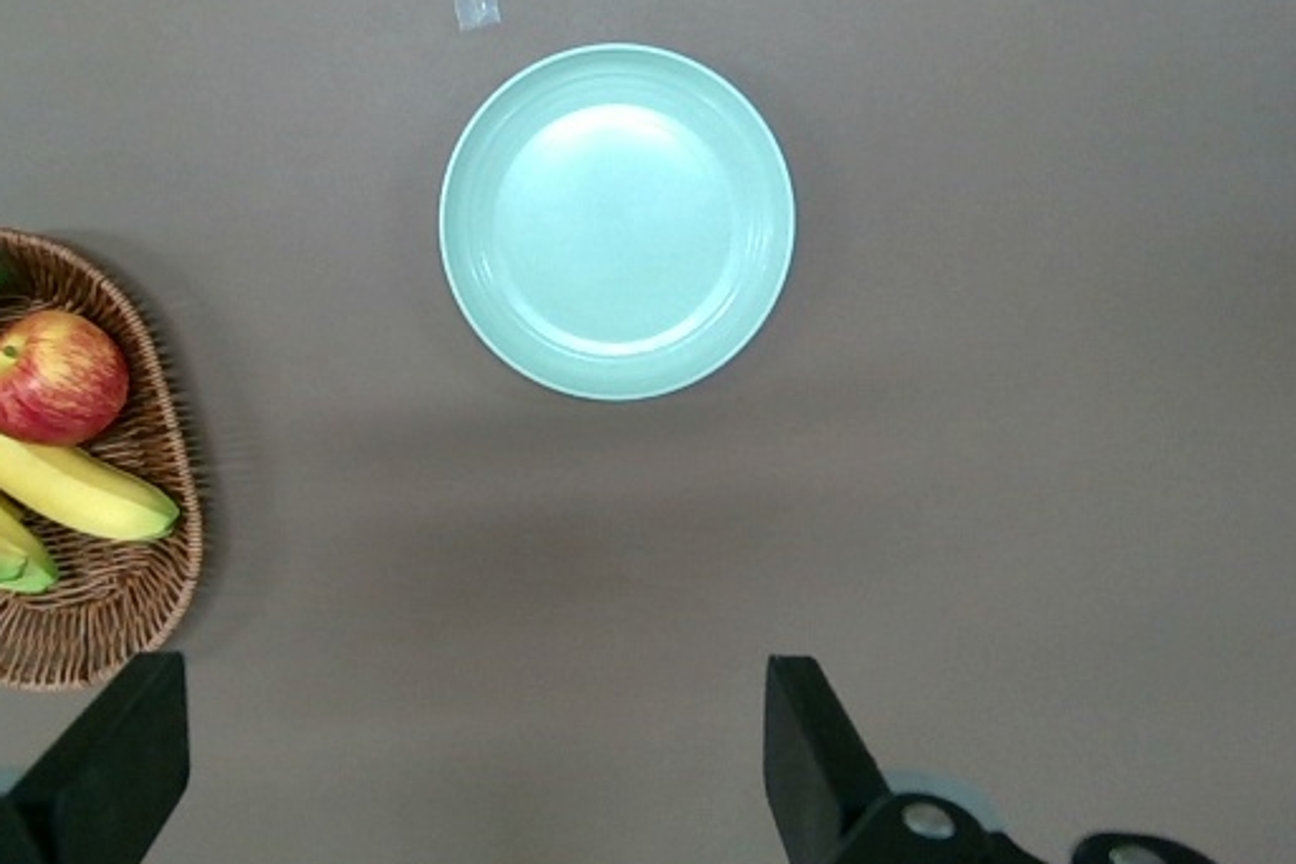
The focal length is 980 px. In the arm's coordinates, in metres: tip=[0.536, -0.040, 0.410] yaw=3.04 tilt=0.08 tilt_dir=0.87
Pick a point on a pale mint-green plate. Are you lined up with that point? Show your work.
Pale mint-green plate: at (620, 213)
Where the gripper would land: (554, 307)
Gap right in the image ≈ 0.039 m
Gap up in the image ≈ 0.053 m
Image right, in the arm's axes = (cos(yaw), sin(yaw)) = (cos(3.04), sin(3.04)) = (-0.995, 0.101)
Image up, in the arm's axes = (-sin(yaw), cos(yaw)) = (-0.101, -0.995)
Move = gap right × image right + gap up × image up = 0.039 × (-0.995, 0.101) + 0.053 × (-0.101, -0.995) = (-0.044, -0.049) m
Target = tip + move = (0.536, -0.040) + (-0.044, -0.049) = (0.492, -0.089) m
Length of the move = √((-0.044)² + (-0.049)²) = 0.066 m
Lined up (within 0.02 m)? 0.066 ≥ 0.02, so no
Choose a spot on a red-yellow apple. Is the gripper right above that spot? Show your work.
Red-yellow apple: at (54, 377)
Where the gripper would land: (554, 307)
Gap right in the image ≈ -0.270 m
Gap up in the image ≈ -0.025 m
Image right, in the arm's axes = (cos(yaw), sin(yaw)) = (cos(3.04), sin(3.04)) = (-0.995, 0.101)
Image up, in the arm's axes = (-sin(yaw), cos(yaw)) = (-0.101, -0.995)
Move = gap right × image right + gap up × image up = -0.270 × (-0.995, 0.101) + (-0.025) × (-0.101, -0.995) = (0.271, -0.002) m
Target = tip + move = (0.536, -0.040) + (0.271, -0.002) = (0.807, -0.042) m
Length of the move = √(0.271² + (-0.002)²) = 0.271 m
Lined up (within 0.02 m)? 0.271 ≥ 0.02, so no
